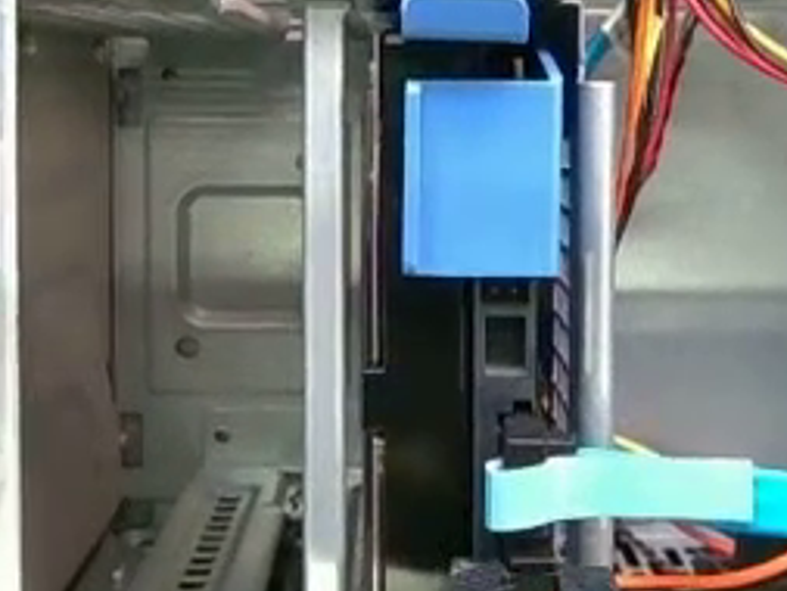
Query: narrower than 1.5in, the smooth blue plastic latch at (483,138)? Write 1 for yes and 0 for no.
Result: 1
